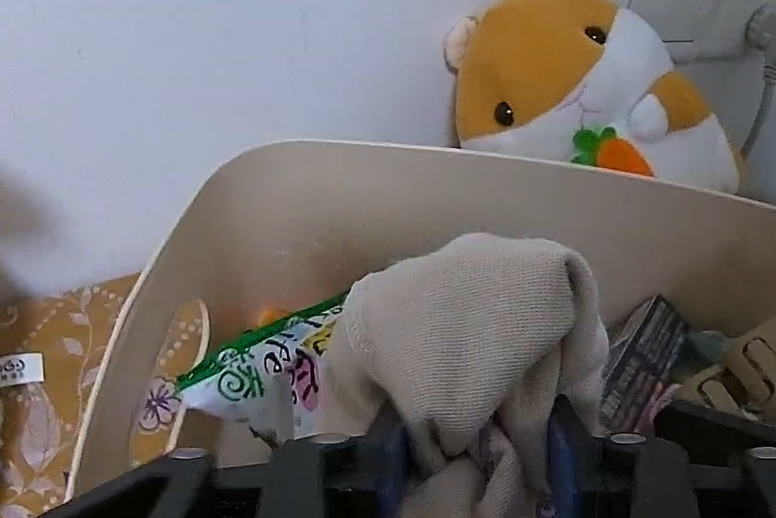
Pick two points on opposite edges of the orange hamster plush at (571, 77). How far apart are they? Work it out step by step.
Actual size ≈ 14.1 cm
Edge pixels: (446, 57), (705, 100)
Size in the image = sqrt((705 - 446)^2 + (100 - 57)^2) = 263 px
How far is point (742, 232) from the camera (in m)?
0.284
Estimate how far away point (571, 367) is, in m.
0.134
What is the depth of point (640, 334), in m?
0.293
